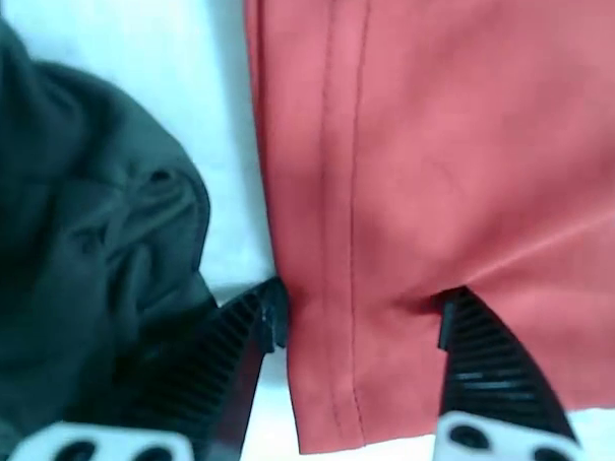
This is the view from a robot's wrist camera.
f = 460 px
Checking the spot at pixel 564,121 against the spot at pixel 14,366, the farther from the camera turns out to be the spot at pixel 564,121.
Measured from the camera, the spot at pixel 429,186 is 10.2cm away.
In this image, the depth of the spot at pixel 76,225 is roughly 7.4cm.
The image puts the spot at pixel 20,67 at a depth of 7.4cm.
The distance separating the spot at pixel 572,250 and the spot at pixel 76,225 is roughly 11.2cm.
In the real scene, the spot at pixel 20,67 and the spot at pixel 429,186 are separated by 8.0cm, point to point.
